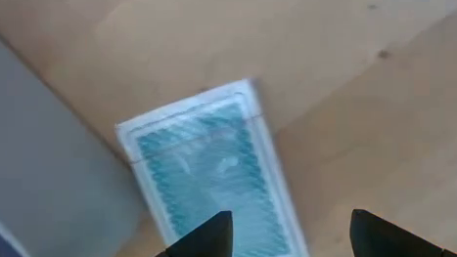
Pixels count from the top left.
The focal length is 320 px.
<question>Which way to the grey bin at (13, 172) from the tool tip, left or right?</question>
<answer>Left.</answer>
